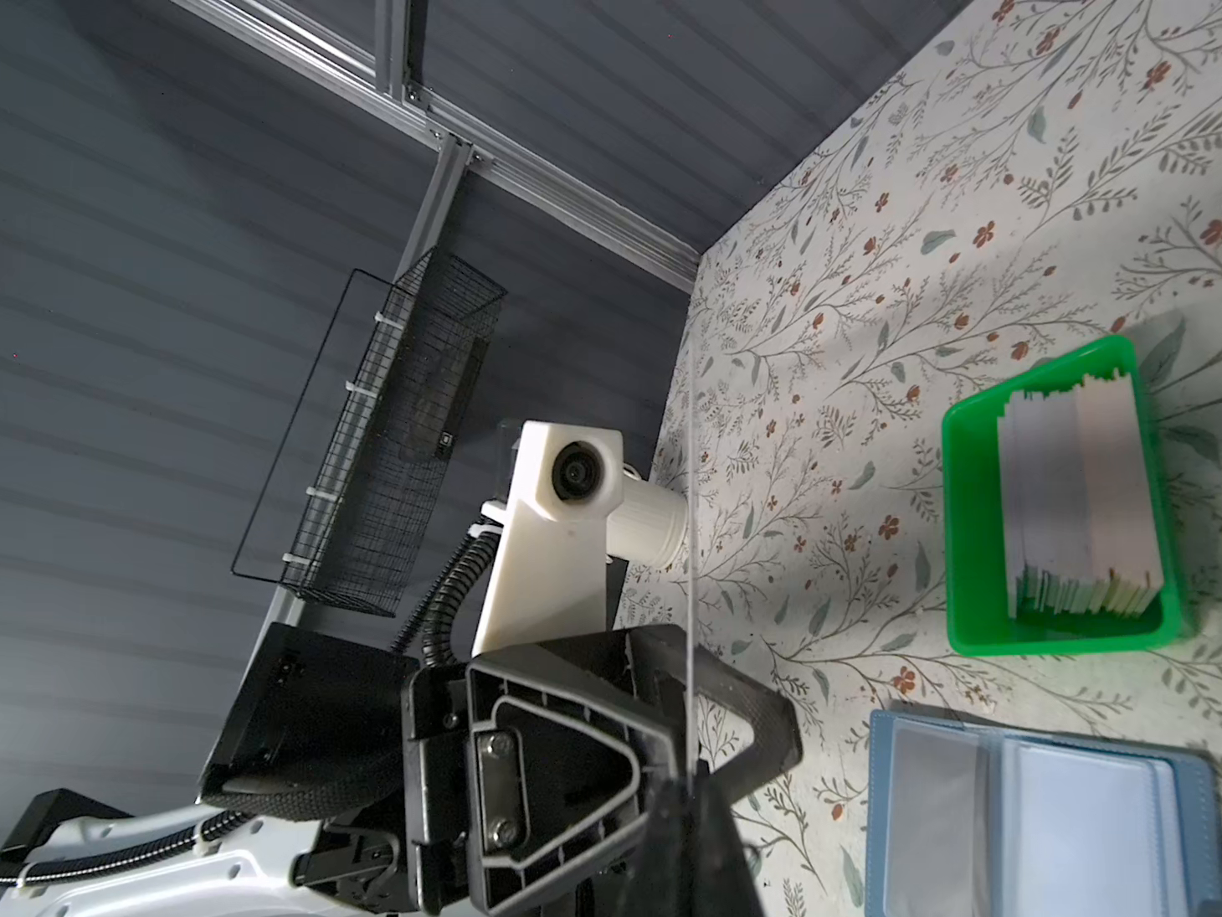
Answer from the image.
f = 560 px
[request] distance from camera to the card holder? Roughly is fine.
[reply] ~0.31 m
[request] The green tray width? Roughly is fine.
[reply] ~0.10 m
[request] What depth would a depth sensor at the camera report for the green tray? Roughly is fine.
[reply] ~0.30 m
